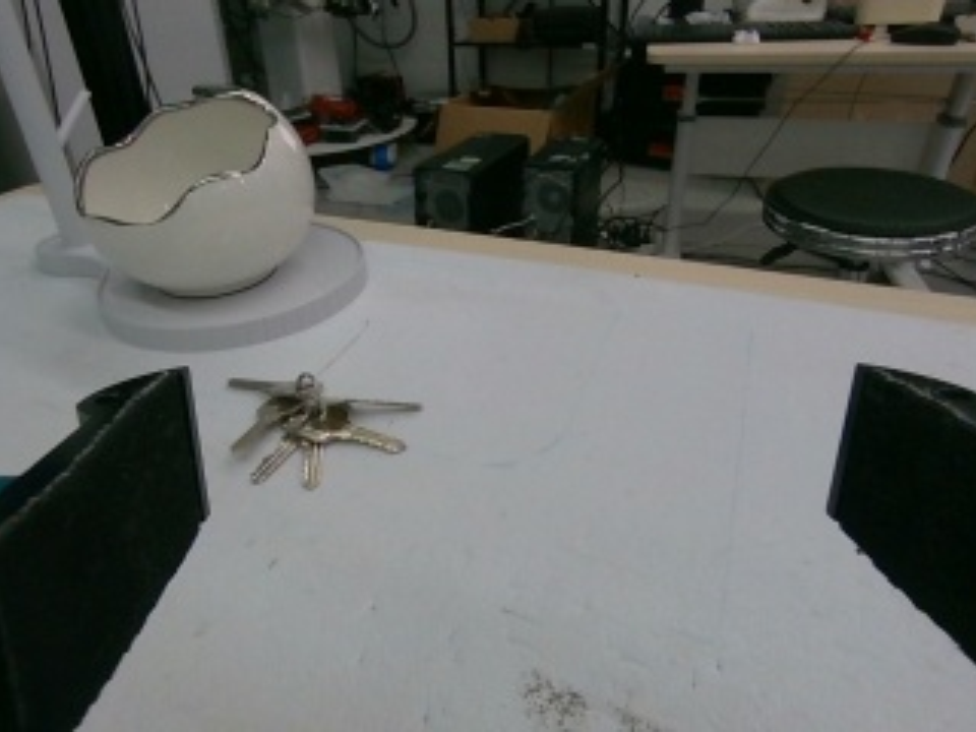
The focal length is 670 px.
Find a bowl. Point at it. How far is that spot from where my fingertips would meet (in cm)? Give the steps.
Where the fingertips would meet: at (497, 403), depth ≈ 11.2 cm
Bowl: at (196, 193), depth ≈ 33.7 cm
Forward = object depth - fingertip depth = 33.7 - 11.2 = 22.5 cm
Right of the fingertips ≈ -13.5 cm
Down from the fingertips ≈ -9.4 cm
Straight-line distance = sqrt(forward^2 + right^2 + down^2) = sqrt(22.5^2 + (-13.5)^2 + (-9.4)^2) = 27.9 cm
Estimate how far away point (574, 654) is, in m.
0.203
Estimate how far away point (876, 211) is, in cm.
102.6
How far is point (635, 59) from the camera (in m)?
2.585
